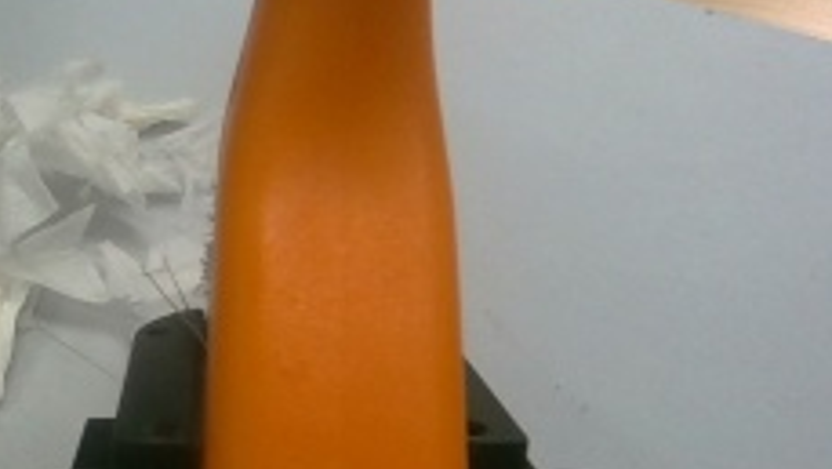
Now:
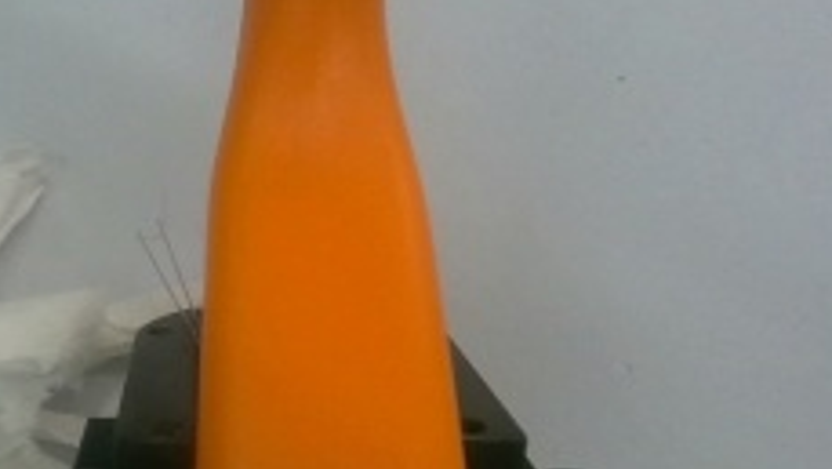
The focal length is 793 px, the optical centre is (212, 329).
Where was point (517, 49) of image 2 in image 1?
hidden
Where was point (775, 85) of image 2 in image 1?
[451, 42]
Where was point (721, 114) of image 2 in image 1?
hidden
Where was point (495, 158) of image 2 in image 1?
hidden
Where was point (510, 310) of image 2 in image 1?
hidden
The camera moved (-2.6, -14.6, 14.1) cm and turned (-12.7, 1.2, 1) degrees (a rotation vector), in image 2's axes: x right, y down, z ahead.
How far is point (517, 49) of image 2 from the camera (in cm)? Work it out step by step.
In image 1: hidden, so can't triangulate
Depth ≈ 17.2 cm
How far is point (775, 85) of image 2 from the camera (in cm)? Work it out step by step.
In image 1: (451, 42)
Lens distortion: small
Corrected for the turn = (451, 42) rotated by (12.7, -1.2, -1) degrees = (452, -180)
Disparity in x = 452 − 775 = -323 px
Pixels from centre = 452 − 212 = 240 px
Depth = (focal length × move right − pixels from centre × move ahead) ÷ disparity = (793 × (-2.6) − 240 × 14.1) ÷ (-323) = (-2061.8 − 3384) ÷ (-323) = -5445.8 ÷ (-323) = 16.9 cm
